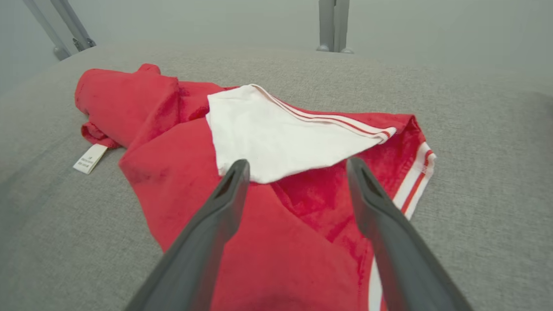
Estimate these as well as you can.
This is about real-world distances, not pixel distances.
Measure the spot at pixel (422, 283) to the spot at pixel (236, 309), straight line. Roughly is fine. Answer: 9 cm
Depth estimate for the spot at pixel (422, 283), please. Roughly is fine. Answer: 6 cm
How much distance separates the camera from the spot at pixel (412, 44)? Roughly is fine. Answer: 56 cm
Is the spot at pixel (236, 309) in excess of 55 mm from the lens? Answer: yep
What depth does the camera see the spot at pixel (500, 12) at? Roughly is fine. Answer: 45 cm
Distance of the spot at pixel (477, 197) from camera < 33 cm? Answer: yep
